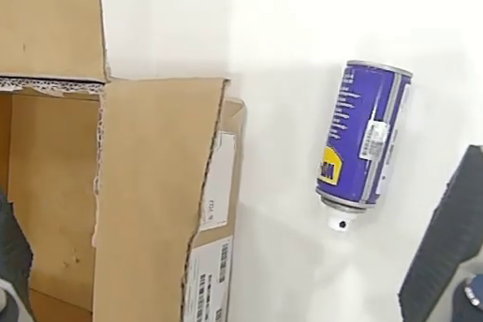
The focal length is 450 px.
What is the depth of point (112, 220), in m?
0.266
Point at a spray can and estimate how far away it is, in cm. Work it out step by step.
Position in the image: (360, 138)
Opposite edges: (327, 139), (391, 154)
Size in the image = √((391 - 327)² + (154 - 139)²) = 66 px
True size ≈ 4.2 cm
Distance from the camera = focal length · true size / size in the image = 450 · 4.2 / 66 = 28.6 cm
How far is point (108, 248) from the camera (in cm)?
26.9
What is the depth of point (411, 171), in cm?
32.0
